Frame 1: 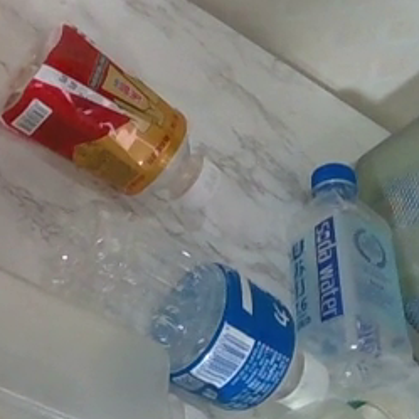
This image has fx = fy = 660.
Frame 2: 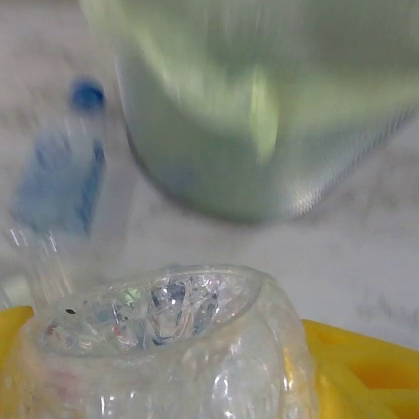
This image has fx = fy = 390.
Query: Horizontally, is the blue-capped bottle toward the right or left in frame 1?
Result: right
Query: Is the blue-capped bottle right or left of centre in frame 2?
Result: left
